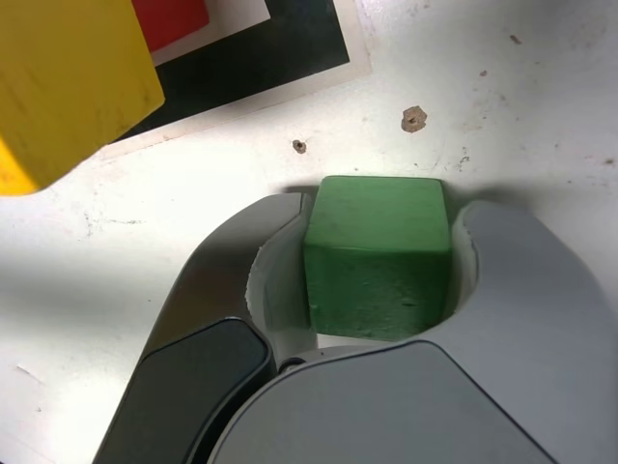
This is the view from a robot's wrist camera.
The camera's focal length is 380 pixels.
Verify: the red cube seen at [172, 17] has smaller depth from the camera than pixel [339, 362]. No.
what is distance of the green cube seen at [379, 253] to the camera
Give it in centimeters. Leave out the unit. 10.3
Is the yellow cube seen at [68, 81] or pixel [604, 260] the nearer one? yellow cube seen at [68, 81]
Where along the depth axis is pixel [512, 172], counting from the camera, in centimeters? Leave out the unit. 12.3
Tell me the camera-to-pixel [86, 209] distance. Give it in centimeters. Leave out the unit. 17.0
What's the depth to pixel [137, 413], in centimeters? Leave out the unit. 6.1
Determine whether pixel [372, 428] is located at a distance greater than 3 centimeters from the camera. Yes.
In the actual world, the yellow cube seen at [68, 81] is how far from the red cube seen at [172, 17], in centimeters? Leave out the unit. 6.4
